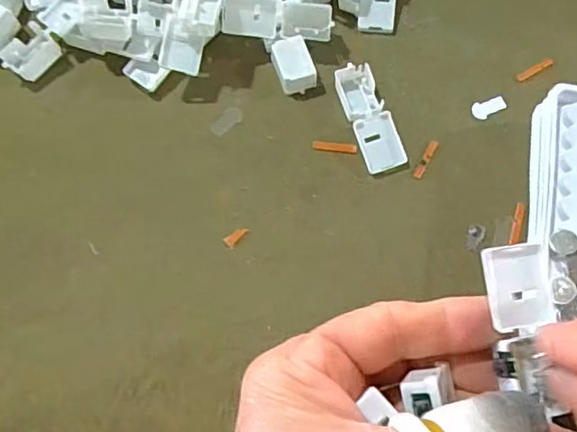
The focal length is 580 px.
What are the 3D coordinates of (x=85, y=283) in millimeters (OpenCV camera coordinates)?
(-91, 30, 268)

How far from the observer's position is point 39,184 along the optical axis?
287mm

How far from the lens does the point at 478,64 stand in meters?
0.301

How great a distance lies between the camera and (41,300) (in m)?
0.266

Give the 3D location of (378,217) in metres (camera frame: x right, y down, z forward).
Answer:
(0.042, 0.001, 0.270)

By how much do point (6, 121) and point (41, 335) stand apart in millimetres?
113

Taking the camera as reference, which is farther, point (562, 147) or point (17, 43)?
point (17, 43)

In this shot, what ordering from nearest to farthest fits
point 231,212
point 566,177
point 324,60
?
point 566,177 < point 231,212 < point 324,60

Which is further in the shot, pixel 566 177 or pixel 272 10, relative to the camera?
pixel 272 10

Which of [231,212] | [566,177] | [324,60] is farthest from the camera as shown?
[324,60]

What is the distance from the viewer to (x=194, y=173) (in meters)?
0.284

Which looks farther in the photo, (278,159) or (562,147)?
(278,159)

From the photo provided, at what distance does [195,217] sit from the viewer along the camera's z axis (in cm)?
27.6

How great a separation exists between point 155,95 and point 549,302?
0.699ft

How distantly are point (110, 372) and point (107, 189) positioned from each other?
86 mm

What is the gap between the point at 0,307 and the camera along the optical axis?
0.873ft

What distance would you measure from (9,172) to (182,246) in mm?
94

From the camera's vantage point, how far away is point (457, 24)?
31.1 centimetres

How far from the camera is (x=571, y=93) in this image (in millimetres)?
258

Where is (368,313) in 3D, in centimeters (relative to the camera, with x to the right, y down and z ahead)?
(2.6, 3.2, 18.7)

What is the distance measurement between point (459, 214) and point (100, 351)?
0.565 ft

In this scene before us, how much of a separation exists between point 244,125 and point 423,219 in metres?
0.100

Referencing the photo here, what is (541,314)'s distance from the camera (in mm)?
181
